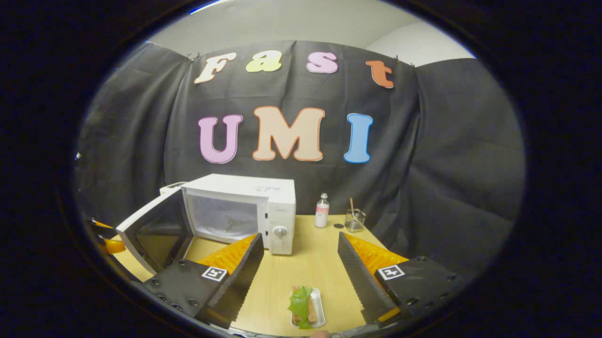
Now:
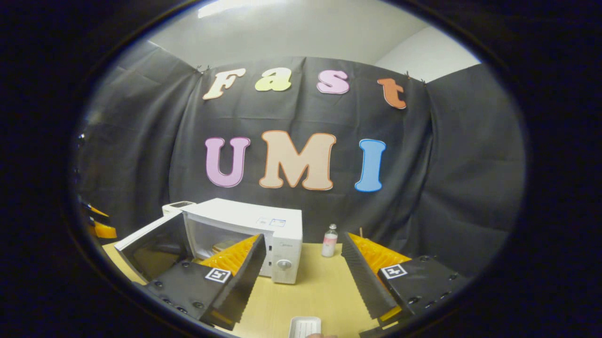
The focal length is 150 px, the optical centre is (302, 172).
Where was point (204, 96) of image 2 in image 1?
[195, 81]
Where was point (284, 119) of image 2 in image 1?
[275, 97]
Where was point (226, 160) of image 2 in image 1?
[220, 137]
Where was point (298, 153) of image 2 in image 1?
[289, 126]
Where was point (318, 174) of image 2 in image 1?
[308, 145]
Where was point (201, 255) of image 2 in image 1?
[201, 232]
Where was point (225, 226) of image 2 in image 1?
[223, 195]
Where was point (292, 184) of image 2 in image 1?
[284, 155]
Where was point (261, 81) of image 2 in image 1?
[252, 63]
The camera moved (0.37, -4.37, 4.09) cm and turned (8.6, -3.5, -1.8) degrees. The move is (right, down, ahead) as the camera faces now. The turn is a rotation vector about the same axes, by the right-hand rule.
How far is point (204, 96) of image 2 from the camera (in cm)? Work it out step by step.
Same point in image 1: (195, 81)
Lens distortion: too large to triangulate
Depth ≈ 71.2 cm
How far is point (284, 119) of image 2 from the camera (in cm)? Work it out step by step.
Same point in image 1: (275, 97)
Lens distortion: too large to triangulate
Depth ≈ 73.4 cm
